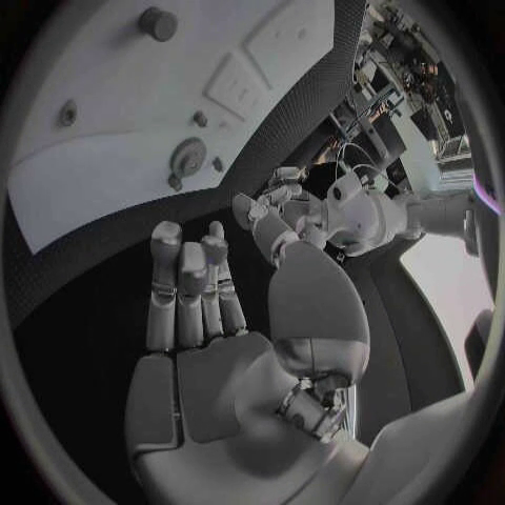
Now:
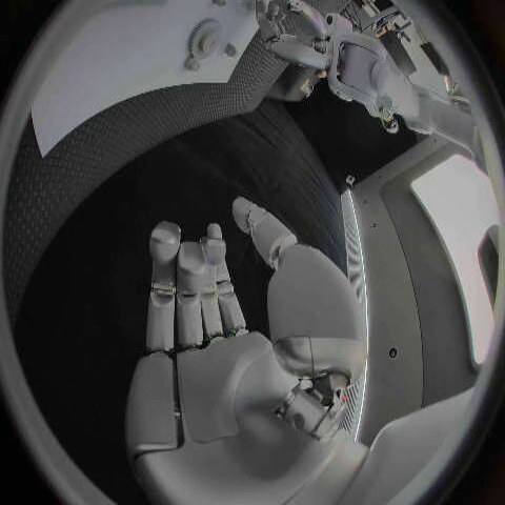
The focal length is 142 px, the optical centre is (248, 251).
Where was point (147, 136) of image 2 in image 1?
[133, 236]
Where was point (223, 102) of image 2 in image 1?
[214, 200]
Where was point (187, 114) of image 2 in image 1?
[175, 215]
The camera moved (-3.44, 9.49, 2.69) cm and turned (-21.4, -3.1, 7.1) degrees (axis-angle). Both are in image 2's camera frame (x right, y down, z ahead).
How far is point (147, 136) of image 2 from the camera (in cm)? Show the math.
Same point in image 1: (133, 236)
Lens distortion: too large to triangulate
Depth ~ 19.3 cm
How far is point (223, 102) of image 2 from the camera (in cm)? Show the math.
Same point in image 1: (214, 200)
Lens distortion: too large to triangulate
Depth ~ 33.3 cm
